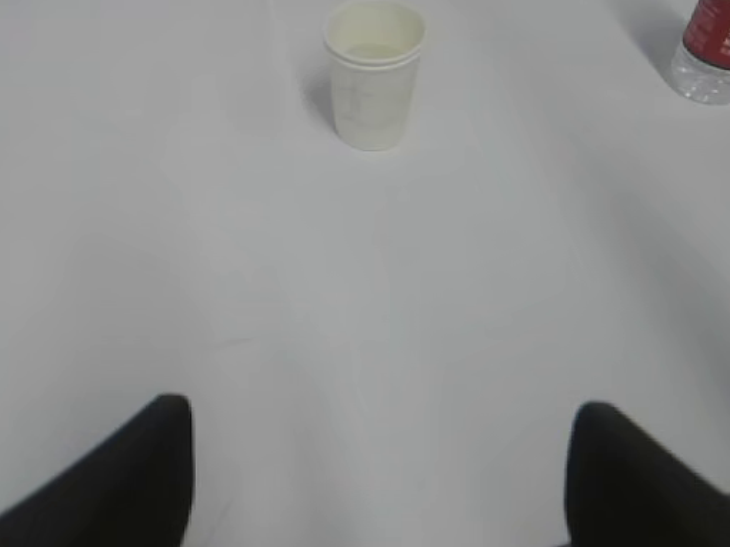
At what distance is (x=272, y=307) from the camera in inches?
16.37

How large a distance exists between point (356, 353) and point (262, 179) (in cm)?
15.3

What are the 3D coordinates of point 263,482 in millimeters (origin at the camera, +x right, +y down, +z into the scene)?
(-50, 102, 352)

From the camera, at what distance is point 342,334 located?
1.332 ft

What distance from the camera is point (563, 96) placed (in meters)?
0.545

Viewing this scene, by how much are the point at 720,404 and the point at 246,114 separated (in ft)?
1.203

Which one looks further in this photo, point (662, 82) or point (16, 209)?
point (662, 82)

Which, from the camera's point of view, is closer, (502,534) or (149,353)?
(502,534)

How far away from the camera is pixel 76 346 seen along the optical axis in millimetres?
397

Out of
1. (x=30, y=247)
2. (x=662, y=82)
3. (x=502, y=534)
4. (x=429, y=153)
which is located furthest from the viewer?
(x=662, y=82)

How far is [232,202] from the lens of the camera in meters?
0.468

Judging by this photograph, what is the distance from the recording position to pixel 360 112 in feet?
1.533

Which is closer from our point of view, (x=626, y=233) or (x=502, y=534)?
(x=502, y=534)

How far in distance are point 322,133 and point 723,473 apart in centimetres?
33.2

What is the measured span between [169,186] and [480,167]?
0.707 feet

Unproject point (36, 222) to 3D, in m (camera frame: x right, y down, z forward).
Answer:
(-0.209, -0.033, 0.453)

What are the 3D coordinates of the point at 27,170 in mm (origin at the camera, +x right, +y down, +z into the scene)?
(-228, -70, 481)

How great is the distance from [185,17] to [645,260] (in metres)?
0.422

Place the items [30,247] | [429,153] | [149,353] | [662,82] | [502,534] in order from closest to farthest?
[502,534] → [149,353] → [30,247] → [429,153] → [662,82]

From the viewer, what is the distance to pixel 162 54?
1.860ft

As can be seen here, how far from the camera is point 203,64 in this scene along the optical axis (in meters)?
0.560

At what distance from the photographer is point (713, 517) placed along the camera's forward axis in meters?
0.084

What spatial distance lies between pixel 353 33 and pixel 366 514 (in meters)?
0.320
